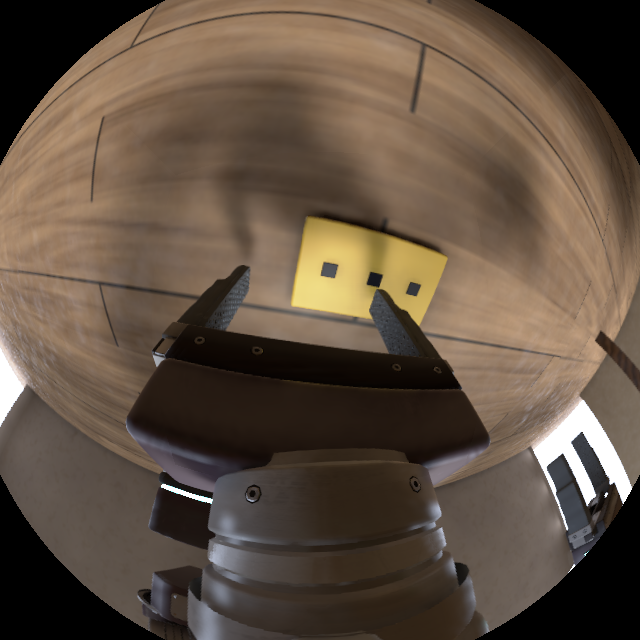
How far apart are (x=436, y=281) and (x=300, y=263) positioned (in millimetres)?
143

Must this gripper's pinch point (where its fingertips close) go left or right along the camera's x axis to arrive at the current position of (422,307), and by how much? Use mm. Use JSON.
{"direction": "right", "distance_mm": 120}

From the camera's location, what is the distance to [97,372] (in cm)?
28.6

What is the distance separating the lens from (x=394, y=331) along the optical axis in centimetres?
14.2

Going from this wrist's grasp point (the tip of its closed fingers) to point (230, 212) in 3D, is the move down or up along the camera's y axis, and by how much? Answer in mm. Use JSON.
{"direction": "up", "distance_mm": 75}

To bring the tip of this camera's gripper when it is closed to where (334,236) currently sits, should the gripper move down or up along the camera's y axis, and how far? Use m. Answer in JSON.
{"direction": "up", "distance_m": 0.046}

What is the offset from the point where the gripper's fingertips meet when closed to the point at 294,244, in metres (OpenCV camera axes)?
(-0.018, -0.045, 0.010)

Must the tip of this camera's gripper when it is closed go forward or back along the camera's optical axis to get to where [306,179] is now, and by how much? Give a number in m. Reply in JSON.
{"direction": "back", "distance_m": 0.022}

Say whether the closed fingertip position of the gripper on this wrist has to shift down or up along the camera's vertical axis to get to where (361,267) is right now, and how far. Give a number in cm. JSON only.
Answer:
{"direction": "up", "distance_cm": 2.2}

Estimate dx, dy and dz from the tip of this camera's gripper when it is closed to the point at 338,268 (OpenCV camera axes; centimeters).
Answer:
(2.3, -2.1, 1.0)

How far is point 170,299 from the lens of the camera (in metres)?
0.215

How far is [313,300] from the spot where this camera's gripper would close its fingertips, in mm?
27

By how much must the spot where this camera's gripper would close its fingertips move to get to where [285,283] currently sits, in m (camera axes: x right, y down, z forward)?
(-0.029, -0.010, 0.031)

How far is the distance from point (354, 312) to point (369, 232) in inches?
3.24

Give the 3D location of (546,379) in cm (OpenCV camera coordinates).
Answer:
(74.0, 19.4, 39.5)

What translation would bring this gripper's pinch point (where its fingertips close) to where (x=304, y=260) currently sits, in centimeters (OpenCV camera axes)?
(-0.8, -2.7, 0.4)

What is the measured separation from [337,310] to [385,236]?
0.087 metres

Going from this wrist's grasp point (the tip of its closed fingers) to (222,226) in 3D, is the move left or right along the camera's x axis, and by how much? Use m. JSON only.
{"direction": "left", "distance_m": 0.088}

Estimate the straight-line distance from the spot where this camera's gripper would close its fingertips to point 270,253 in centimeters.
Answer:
5.8

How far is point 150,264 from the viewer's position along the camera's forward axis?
0.621 ft
